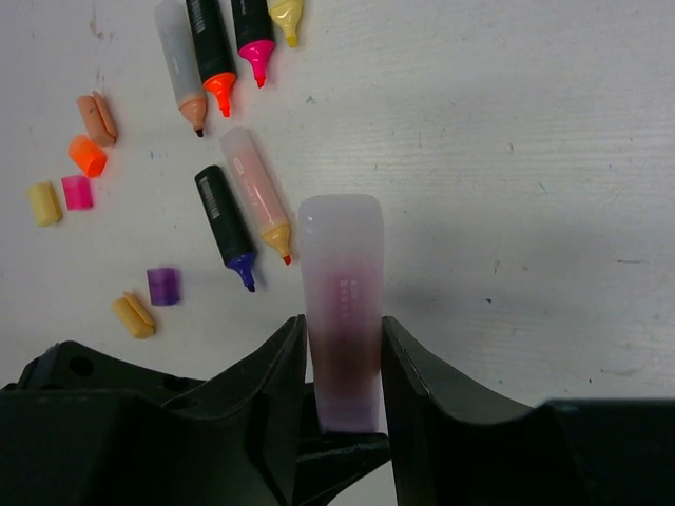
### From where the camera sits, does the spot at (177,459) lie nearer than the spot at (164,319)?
yes

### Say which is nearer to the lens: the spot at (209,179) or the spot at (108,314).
the spot at (209,179)

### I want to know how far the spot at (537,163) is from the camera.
about 21.8 cm

